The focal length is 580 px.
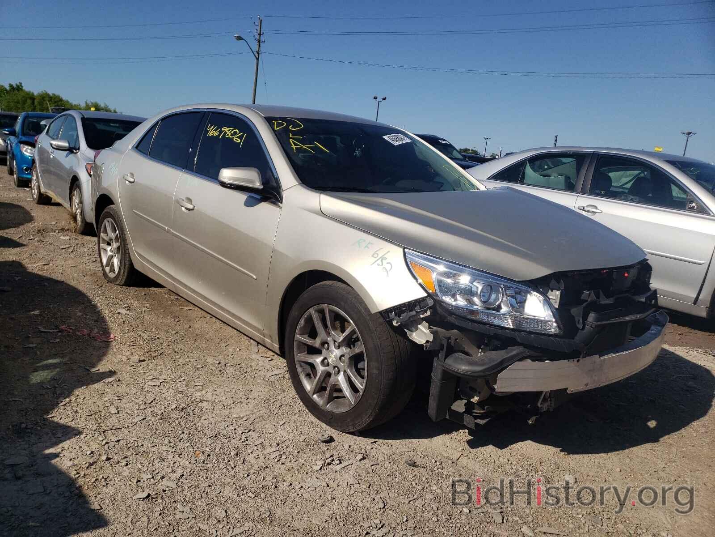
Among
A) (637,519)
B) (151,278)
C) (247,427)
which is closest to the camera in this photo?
(637,519)

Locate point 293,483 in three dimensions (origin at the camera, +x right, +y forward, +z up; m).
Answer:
(-0.30, 2.73, -1.02)

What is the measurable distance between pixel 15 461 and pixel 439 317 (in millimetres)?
2078

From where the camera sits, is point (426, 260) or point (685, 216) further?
point (685, 216)

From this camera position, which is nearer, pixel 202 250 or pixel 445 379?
pixel 445 379

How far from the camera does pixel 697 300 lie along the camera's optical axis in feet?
16.9

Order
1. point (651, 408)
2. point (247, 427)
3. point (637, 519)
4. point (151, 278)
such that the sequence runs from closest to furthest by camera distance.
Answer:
point (637, 519) < point (247, 427) < point (651, 408) < point (151, 278)

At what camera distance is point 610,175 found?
6.04m

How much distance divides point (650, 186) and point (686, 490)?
364 centimetres

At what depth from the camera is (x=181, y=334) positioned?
450 cm

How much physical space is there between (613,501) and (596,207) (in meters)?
3.77

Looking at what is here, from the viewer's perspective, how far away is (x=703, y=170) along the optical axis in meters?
5.83

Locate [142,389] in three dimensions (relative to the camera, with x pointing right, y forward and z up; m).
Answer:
(-1.32, 3.54, -0.74)

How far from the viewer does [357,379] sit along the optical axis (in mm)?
2998

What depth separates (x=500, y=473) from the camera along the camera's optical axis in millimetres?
2938

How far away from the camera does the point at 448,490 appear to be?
276 centimetres

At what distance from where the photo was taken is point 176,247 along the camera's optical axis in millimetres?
4270

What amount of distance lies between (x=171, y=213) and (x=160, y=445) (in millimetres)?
1915

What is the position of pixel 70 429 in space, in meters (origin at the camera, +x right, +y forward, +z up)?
(-1.49, 3.01, -0.84)

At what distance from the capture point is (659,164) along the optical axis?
18.8ft

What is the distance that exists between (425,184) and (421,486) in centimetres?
205

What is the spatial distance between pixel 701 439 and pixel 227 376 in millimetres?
2941

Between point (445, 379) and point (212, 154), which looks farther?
point (212, 154)
